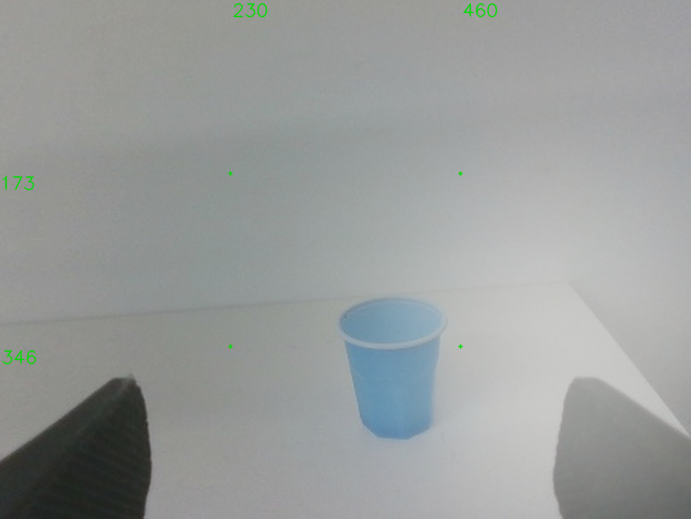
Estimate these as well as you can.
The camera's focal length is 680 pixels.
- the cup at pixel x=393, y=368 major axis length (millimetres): 92
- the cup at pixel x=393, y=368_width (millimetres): 54
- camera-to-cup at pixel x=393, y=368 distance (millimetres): 410
